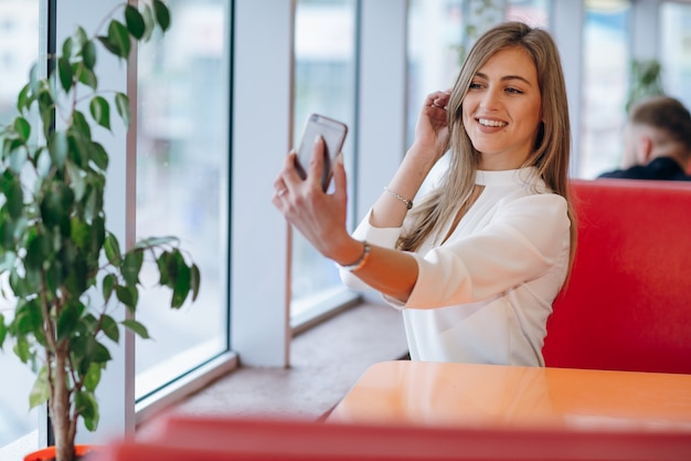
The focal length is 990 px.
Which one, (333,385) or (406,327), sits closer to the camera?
(406,327)

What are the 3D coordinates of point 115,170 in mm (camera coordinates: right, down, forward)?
(-684, -177, 2945)

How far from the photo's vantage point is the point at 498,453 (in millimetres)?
703

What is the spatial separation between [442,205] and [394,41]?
12.6 feet

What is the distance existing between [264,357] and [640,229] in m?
2.11

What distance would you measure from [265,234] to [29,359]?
2489mm

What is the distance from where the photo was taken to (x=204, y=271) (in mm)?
4418

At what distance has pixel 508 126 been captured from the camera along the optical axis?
2.18 m

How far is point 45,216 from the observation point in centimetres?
170

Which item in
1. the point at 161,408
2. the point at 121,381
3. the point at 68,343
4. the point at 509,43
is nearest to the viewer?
the point at 68,343

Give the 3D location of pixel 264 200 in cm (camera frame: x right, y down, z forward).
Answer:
(-36, -13, 440)

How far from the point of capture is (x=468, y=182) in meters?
2.25

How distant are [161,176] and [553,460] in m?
3.39

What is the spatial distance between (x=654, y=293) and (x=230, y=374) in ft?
6.92

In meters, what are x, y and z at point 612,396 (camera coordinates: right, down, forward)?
(0.45, 0.28, 1.69)

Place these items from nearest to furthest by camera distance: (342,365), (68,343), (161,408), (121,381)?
(68,343), (121,381), (161,408), (342,365)

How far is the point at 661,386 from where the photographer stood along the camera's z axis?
1786 millimetres

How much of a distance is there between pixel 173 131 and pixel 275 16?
0.71 m

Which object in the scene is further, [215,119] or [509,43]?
[215,119]

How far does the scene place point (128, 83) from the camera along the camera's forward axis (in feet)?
9.55

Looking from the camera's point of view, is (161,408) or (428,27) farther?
(428,27)

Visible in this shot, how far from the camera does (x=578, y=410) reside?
5.19 feet

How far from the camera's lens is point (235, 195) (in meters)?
4.44
